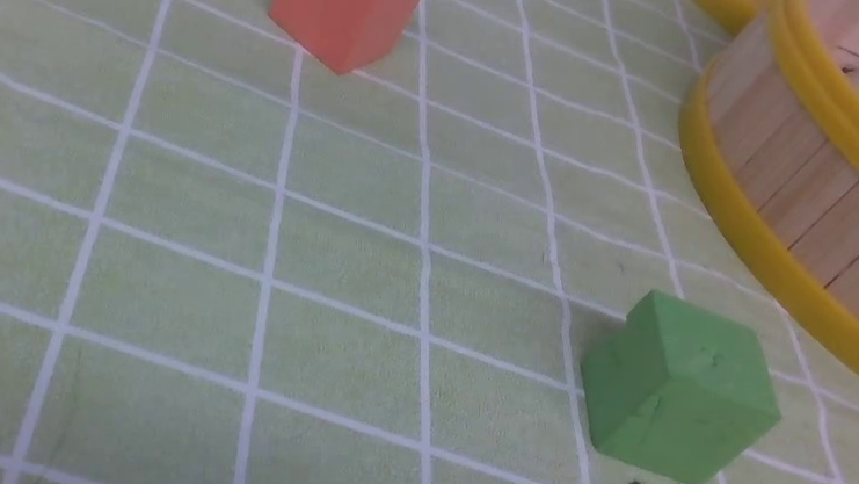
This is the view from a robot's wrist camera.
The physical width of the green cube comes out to 5.4 centimetres.
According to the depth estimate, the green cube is 27.7 centimetres from the camera.
